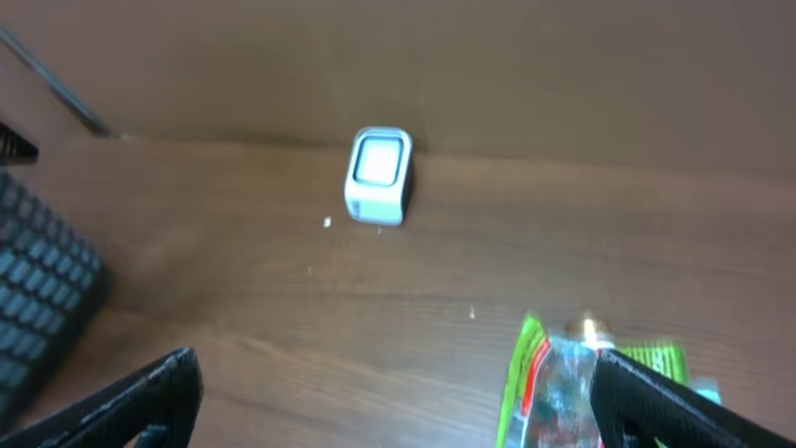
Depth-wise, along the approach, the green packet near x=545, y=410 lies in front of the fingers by 212 mm.
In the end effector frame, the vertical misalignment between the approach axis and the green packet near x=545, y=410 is 261 mm down.
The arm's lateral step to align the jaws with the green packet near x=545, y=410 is 147 mm to the right.
